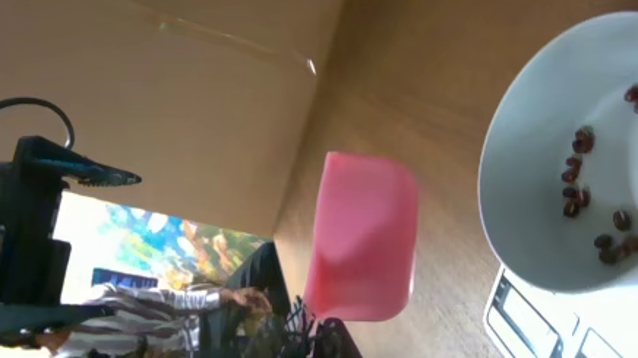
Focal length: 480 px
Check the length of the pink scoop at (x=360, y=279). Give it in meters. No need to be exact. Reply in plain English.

0.04 metres.

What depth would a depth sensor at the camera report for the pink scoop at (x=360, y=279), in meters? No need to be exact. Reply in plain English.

Somewhere near 0.11 metres.

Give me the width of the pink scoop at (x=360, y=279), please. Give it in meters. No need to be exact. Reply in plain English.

That'd be about 0.02 metres.

